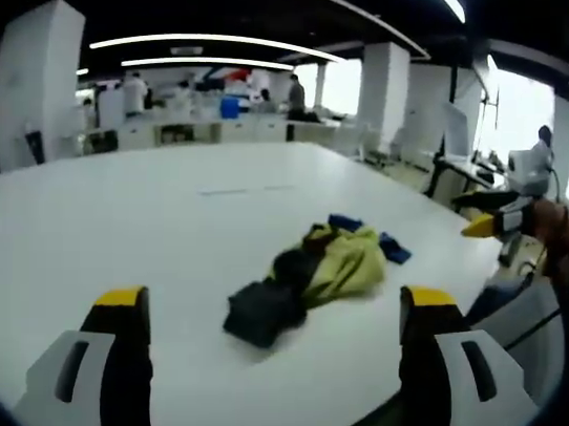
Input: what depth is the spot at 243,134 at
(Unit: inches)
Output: ~93.9 inches.
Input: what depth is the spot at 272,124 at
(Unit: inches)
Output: ~98.8 inches.
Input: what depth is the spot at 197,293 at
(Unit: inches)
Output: ~11.2 inches.
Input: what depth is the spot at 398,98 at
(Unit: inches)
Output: ~149.6 inches.
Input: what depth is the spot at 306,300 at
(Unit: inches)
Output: ~11.2 inches.
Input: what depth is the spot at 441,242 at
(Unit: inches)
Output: ~17.8 inches.
